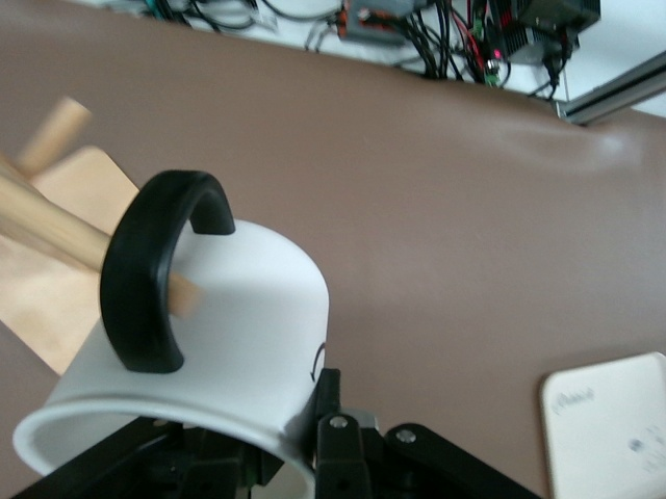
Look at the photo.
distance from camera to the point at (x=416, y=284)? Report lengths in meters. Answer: 0.529
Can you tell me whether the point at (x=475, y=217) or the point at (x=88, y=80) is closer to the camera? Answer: point at (x=88, y=80)
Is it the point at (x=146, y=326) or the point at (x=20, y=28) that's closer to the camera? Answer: point at (x=146, y=326)
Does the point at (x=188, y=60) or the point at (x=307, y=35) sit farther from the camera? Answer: point at (x=307, y=35)
